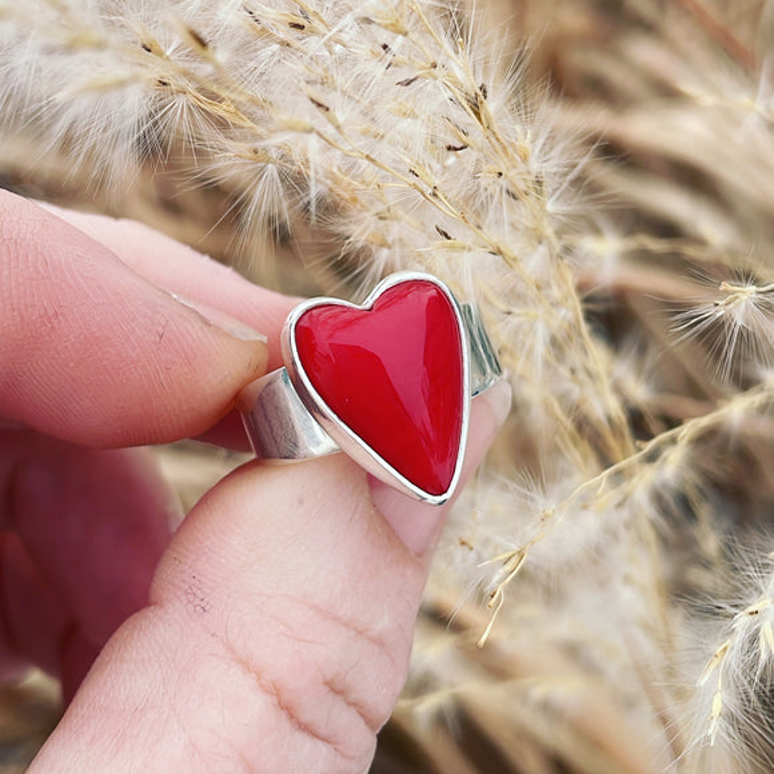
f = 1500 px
Prompt: need distance the spot at <79, 531> to the silver ring band at <300, 411>
Response: 0.048 metres

Prompt: Quick one: depth of the heart ring at <378, 384>?
Response: 0.122 metres

Prompt: How far away does the silver ring band at <300, 411> sit from the point where this was shot?
Response: 0.126 metres

Prompt: How far away does the spot at <566, 651> sit from the point where this was shot?
Response: 0.163 metres

